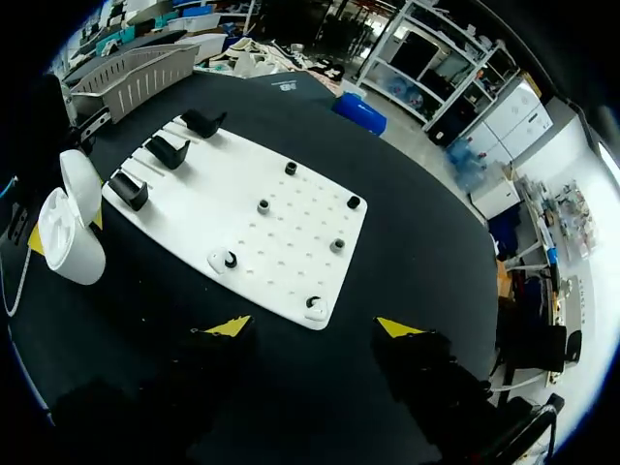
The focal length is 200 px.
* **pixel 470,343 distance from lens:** 22.9 centimetres
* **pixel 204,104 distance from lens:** 24.2 centimetres
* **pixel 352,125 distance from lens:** 32.4 centimetres
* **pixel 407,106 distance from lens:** 218.8 centimetres
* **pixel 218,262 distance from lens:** 13.1 centimetres
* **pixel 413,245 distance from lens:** 25.3 centimetres
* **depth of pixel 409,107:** 219.4 centimetres
